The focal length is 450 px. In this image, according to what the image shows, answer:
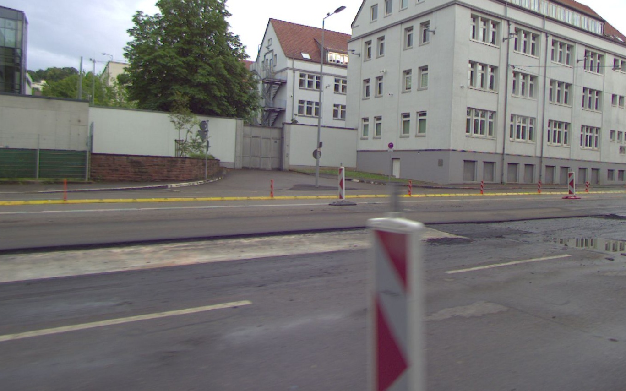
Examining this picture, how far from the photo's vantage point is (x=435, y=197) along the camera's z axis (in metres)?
17.9

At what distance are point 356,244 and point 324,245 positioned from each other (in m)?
0.62

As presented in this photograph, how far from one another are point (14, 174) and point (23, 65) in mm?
26033

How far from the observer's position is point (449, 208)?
46.2 ft

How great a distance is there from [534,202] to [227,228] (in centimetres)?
1308

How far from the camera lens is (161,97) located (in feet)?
124

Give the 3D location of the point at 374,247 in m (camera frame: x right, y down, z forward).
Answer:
(1.10, 0.89, 8.09)

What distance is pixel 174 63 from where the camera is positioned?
121ft

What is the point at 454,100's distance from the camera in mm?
35652

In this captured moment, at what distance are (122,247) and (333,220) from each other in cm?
469

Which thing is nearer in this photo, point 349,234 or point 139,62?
point 349,234

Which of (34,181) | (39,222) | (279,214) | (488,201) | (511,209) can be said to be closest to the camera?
(39,222)

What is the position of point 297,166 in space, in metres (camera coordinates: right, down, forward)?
(-1.44, -2.62, 41.87)

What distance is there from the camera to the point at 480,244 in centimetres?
847

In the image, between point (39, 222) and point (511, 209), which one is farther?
point (511, 209)

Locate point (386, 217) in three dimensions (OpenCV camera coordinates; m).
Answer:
(1.83, 0.53, 11.26)

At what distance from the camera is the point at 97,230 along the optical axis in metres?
8.47

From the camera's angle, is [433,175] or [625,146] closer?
[433,175]

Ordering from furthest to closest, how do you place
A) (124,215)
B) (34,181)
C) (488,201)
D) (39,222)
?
(34,181)
(488,201)
(124,215)
(39,222)

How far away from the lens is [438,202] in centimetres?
1581

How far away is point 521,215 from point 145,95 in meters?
34.4

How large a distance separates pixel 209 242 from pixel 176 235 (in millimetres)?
686

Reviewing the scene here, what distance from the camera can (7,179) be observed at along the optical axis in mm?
21588
